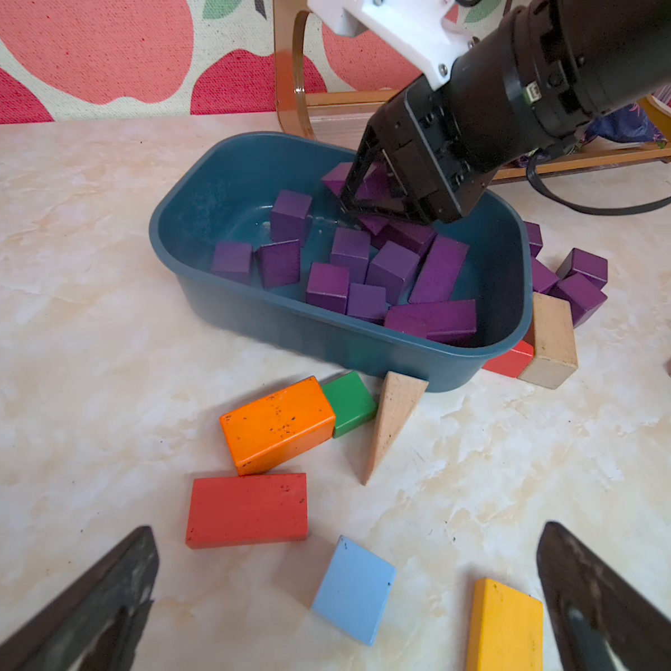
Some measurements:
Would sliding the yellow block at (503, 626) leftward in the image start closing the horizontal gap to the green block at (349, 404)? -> yes
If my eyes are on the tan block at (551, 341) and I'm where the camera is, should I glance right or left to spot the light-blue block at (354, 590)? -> left
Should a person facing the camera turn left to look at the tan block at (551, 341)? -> yes
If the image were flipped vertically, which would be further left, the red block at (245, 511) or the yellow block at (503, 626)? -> the red block
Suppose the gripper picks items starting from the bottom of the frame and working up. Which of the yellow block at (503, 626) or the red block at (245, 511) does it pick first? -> the yellow block
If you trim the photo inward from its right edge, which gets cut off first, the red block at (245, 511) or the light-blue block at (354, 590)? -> the light-blue block
